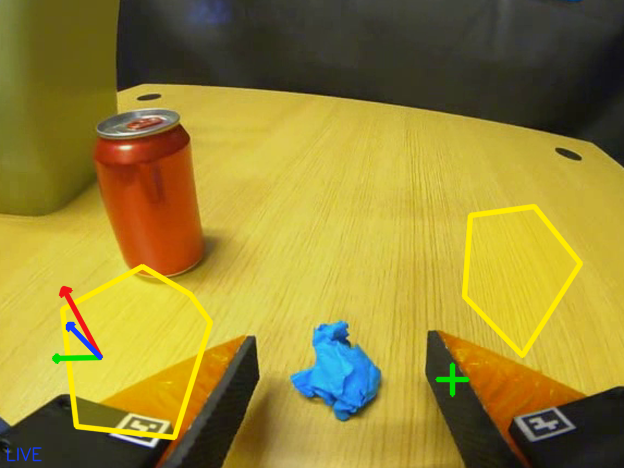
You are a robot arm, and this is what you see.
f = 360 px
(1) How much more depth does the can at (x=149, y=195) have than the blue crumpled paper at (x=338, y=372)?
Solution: The can at (x=149, y=195) sits 1.1 inches further back.
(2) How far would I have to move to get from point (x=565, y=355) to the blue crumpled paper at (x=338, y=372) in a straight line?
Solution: roughly 6.0 inches
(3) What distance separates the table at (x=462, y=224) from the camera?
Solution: It's about 12.3 inches away.
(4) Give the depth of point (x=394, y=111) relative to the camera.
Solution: 26.4 inches or so.
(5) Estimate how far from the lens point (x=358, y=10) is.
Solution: Roughly 24.6 inches.
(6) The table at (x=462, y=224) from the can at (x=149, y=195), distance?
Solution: The distance is about 10.4 inches.
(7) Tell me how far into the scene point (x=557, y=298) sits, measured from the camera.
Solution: 8.7 inches.
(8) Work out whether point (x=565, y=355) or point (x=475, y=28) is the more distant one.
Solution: That would be point (x=475, y=28).
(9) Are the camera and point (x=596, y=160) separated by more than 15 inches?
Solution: yep
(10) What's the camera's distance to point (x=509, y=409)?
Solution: Depth: 3.3 inches.
